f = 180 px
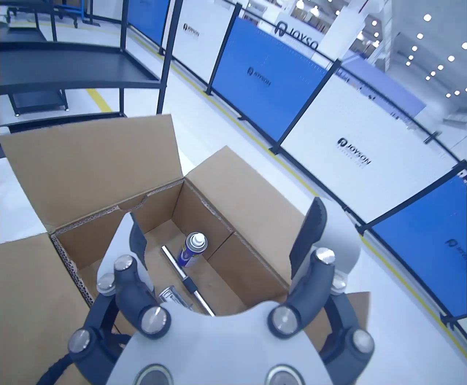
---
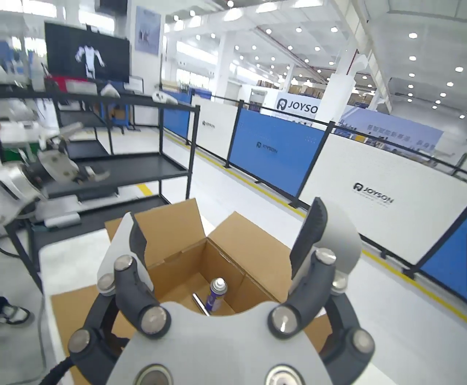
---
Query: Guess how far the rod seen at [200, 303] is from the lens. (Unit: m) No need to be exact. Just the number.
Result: 0.47
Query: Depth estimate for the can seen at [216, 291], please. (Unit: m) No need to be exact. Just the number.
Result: 0.41
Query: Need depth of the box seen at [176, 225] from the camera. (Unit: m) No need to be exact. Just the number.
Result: 0.43
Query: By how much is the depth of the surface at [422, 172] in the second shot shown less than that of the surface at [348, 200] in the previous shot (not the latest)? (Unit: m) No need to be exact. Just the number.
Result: 0.50
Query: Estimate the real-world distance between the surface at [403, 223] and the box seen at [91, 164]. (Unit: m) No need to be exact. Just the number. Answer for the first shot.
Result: 2.60
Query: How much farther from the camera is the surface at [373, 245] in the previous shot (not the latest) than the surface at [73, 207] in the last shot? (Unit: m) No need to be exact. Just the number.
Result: 0.41
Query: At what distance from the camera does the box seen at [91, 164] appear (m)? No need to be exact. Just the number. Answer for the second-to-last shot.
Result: 0.22
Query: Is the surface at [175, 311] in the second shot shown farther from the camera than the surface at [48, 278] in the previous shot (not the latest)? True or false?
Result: false
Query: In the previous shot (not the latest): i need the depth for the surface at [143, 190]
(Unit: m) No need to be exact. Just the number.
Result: 0.29
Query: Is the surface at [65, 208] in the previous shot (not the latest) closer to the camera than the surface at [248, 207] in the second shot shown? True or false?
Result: true
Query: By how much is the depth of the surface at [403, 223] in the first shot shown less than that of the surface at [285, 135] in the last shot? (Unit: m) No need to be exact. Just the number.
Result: 0.73
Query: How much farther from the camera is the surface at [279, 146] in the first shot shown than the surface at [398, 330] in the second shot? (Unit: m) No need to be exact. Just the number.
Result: 1.28
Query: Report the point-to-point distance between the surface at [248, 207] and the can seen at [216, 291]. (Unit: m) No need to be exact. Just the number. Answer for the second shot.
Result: 1.75
